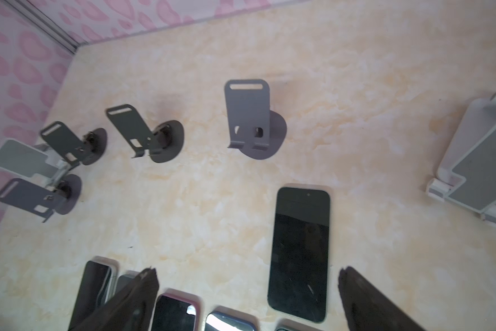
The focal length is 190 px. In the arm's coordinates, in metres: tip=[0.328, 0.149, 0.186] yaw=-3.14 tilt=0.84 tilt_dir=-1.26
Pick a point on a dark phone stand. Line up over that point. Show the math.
Dark phone stand: pixel (124, 115)
Spot straight below the gripper: (286, 253)
Offset right in the picture ≈ -0.214 m
Offset up in the picture ≈ 0.182 m
Picture right, in the arm's axes = (cos(yaw), sin(yaw)) = (cos(-3.14), sin(-3.14)) = (-1.000, -0.002)
Picture up, in the arm's axes = (-sin(yaw), cos(yaw)) = (0.002, -1.000)
Move = offset right × picture right + offset up × picture up = -0.214 × (-1.000, -0.002) + 0.182 × (0.002, -1.000) = (0.214, -0.182) m
New position = tip + move = (0.328, 0.149) + (0.214, -0.182) = (0.542, -0.033) m
Distance to move = √(0.214² + (-0.182)²) = 0.281 m
Lined up to begin with (within 0.02 m)? 0.281 ≥ 0.02, so no
